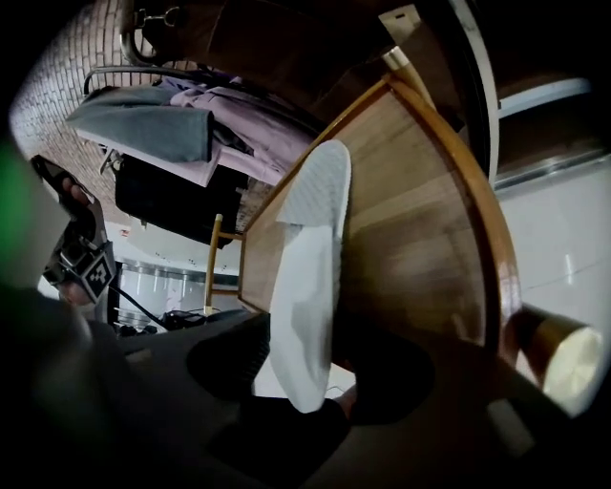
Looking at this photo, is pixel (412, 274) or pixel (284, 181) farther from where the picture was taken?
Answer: pixel (284, 181)
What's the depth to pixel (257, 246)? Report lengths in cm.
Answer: 41.5 cm
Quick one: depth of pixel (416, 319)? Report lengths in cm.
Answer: 8.0 cm
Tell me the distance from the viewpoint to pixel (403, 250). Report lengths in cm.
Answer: 9.8 cm
